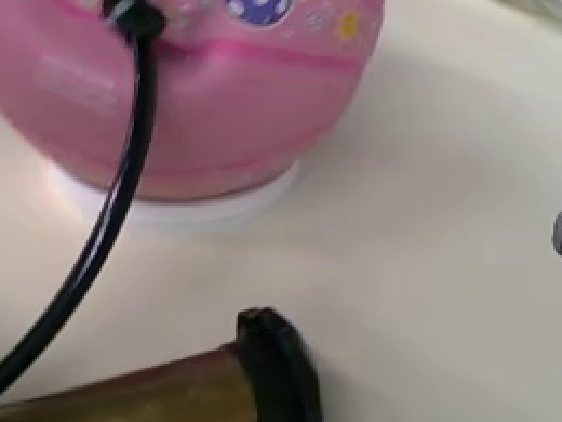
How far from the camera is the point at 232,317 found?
31.0cm

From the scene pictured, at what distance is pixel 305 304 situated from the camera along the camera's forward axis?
31.8 cm

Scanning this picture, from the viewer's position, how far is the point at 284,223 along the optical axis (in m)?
0.36

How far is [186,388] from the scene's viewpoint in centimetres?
24.6

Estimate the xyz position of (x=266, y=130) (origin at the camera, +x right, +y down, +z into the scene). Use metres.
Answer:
(-0.006, -0.029, 0.310)

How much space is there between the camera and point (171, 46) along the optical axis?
0.29 metres

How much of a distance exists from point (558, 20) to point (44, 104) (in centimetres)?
38.2

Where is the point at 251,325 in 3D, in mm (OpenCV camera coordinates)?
(-9, 35, 261)

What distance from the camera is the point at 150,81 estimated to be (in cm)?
27.2

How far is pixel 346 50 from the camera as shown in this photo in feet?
1.03

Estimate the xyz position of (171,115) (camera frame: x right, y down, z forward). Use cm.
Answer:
(-3.8, -3.3, 29.2)

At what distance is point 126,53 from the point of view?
0.29 meters

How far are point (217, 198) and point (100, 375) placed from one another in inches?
3.73

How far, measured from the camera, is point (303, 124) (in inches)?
12.56

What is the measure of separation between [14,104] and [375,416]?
0.582 feet
